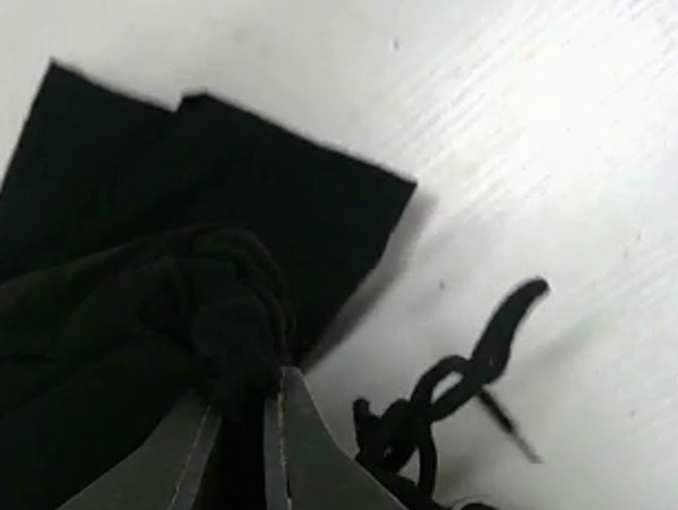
Input: Looking at this photo, what's the depth of the spot at pixel (x=303, y=250)?
Output: 13.4in
Input: Depth of the spot at pixel (x=442, y=473) from the viewer?
Output: 13.2in
Input: what depth is the spot at pixel (x=630, y=497) at
Output: 12.5in
